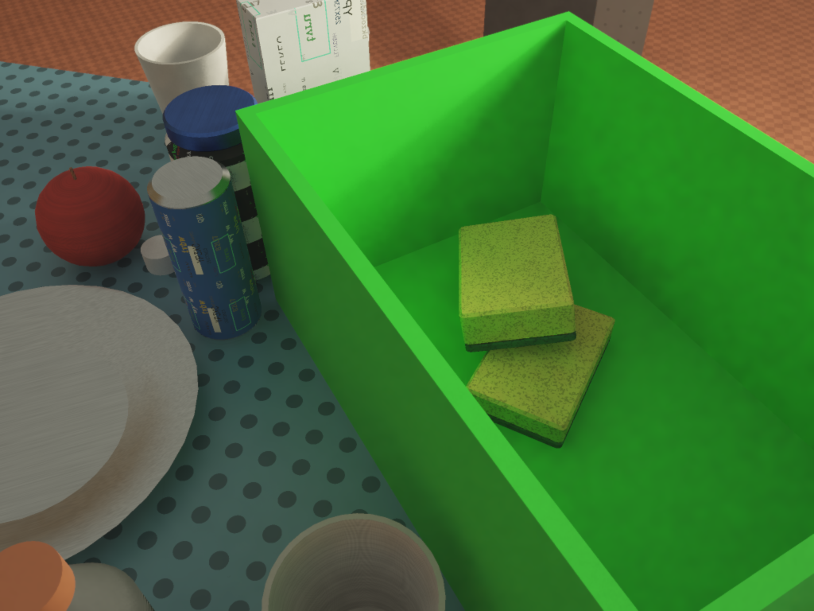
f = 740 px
Which one is more in the foreground, the can at (207,245) or the cap at (156,256)?
[1] the can
[2] the cap
-> [1]
How far is it from the cap at (156,256) over to the spot at pixel (76,212)?
[1] 12.3 centimeters
[2] 2.1 centimeters
[3] 3.7 centimeters
[4] 6.8 centimeters
-> [4]
Checking: how far is the spot at pixel (523,59) from my camera right now?
[1] 15.1 centimeters
[2] 28.5 centimeters
[3] 8.0 centimeters
[4] 53.7 centimeters
-> [4]
How much deeper does the spot at pixel (376,16) sit in the image than the spot at pixel (76,212)?
[1] 350.6 centimeters
[2] 217.2 centimeters
-> [2]
How far back from the lens is the spot at pixel (358,15)?
[1] 25.7 centimeters
[2] 56.4 centimeters
-> [2]
Guess how far the sponge at (513,285) is from the lens.
[1] 85.4 centimeters
[2] 49.8 centimeters
[3] 146.3 centimeters
-> [2]
How far away does the spot at pixel (704,69) sit from the point where this was shot?
[1] 161.0 centimeters
[2] 242.0 centimeters
-> [2]
